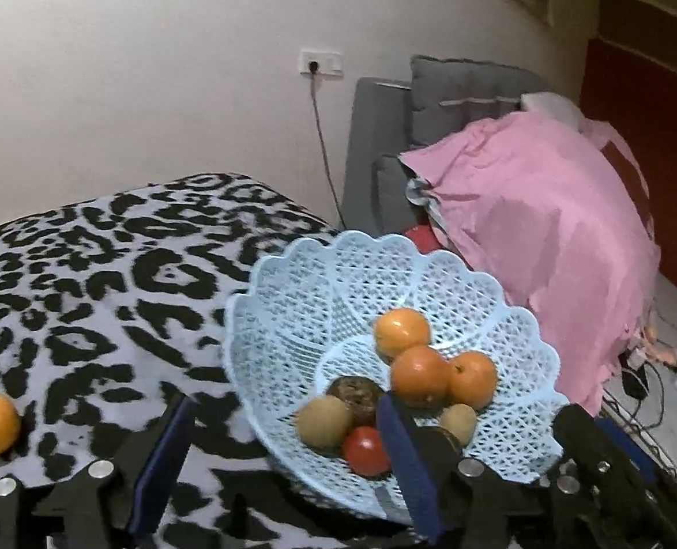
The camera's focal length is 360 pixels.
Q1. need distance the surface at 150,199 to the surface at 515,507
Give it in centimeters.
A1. The surface at 150,199 and the surface at 515,507 sit about 45.5 cm from each other.

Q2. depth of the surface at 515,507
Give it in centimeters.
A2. The range from the camera to the surface at 515,507 is 6.0 cm.

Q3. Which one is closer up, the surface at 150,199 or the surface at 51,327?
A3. From the camera's viewpoint, the closer of the surface at 150,199 and the surface at 51,327 is the surface at 51,327.

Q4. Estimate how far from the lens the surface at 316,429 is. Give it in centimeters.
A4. Measured from the camera, the surface at 316,429 is 16.2 cm away.

